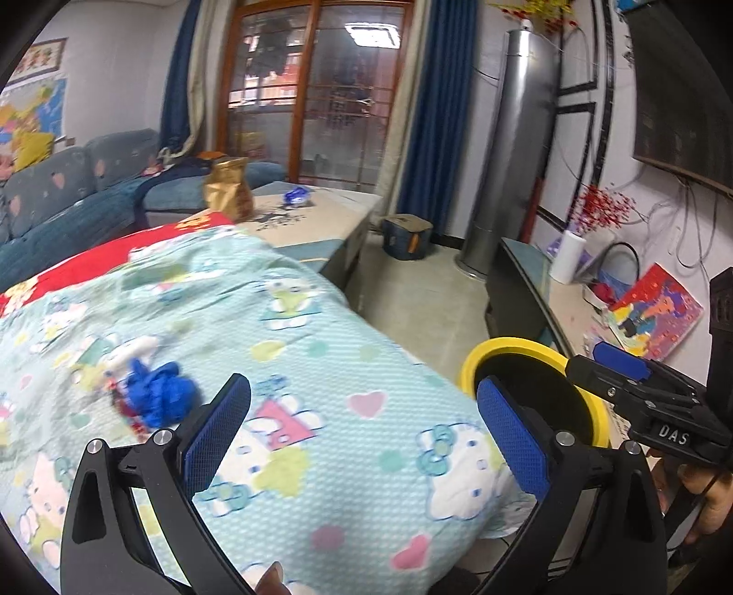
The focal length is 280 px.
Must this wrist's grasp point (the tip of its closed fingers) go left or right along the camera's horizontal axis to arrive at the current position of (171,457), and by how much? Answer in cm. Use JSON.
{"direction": "left", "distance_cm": 5.3}

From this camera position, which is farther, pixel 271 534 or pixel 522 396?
pixel 522 396

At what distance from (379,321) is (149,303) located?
1.070 meters

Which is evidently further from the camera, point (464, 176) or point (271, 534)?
point (464, 176)

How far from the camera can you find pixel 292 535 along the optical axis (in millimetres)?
130

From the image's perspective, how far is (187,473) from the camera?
0.176 ft

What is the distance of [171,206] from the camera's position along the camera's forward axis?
1.395 m

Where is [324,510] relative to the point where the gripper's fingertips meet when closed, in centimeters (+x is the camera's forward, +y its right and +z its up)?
(1.9, -2.7, -10.6)

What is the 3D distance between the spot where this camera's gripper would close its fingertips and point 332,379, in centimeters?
13.1

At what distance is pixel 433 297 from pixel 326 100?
188.9 cm

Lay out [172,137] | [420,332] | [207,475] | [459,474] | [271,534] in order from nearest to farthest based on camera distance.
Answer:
1. [207,475]
2. [271,534]
3. [459,474]
4. [420,332]
5. [172,137]

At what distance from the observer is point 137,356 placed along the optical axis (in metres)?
0.217

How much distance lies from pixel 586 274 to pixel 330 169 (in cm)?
211.8

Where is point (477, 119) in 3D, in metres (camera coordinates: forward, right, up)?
(1.618, 0.821, 1.318)

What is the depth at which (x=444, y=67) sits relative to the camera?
1.365 metres

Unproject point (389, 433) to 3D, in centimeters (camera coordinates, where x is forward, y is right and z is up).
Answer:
(20.9, 2.0, -10.7)

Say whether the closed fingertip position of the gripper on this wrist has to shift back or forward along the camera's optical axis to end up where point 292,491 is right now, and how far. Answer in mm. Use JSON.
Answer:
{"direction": "forward", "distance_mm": 27}

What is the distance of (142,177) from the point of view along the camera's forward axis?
1644mm

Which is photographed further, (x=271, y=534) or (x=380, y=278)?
(x=380, y=278)

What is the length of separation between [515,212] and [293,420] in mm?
1864

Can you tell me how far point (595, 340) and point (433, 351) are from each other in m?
0.698

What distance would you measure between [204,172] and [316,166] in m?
0.997

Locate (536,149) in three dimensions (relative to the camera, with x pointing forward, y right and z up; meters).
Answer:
(1.360, 1.103, 0.966)

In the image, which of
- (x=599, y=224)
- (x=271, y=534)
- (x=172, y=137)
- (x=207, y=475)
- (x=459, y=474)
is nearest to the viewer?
(x=207, y=475)

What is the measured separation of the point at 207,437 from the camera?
6.8cm

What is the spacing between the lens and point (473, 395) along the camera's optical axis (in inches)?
12.84

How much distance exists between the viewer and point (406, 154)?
1.773m
